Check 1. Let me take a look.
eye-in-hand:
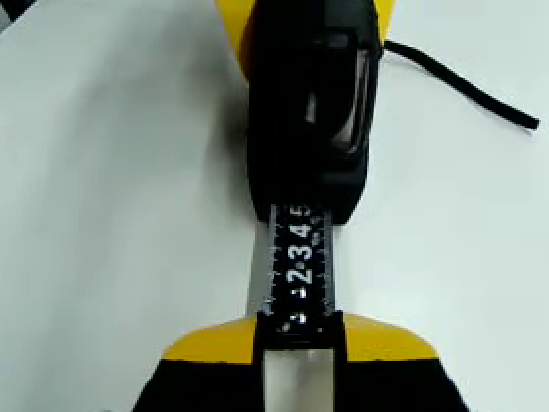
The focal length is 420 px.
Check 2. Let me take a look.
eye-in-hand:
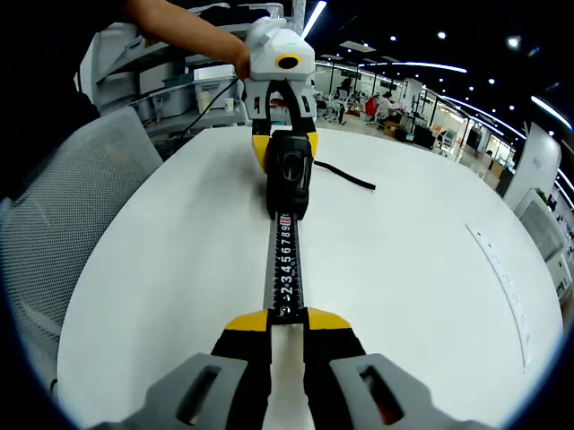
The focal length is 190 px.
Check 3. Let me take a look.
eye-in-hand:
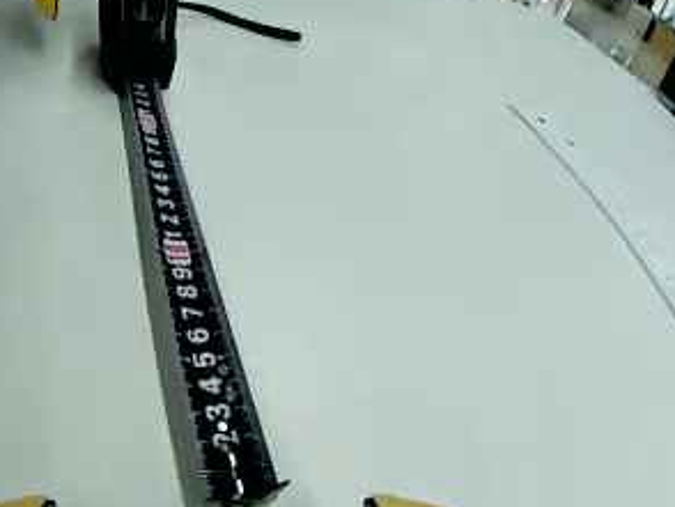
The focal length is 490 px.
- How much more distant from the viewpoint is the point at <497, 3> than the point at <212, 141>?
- around 20.4 inches
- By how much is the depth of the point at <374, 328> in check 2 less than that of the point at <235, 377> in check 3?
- 1.3 inches
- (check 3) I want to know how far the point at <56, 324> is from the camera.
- around 6.2 inches
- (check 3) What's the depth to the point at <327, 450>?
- around 6.3 inches
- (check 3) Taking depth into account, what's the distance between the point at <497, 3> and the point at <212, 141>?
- around 29.5 inches
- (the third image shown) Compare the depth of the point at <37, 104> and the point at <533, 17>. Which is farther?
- the point at <533, 17>
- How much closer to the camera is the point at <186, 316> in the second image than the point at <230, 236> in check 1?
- 1.8 inches
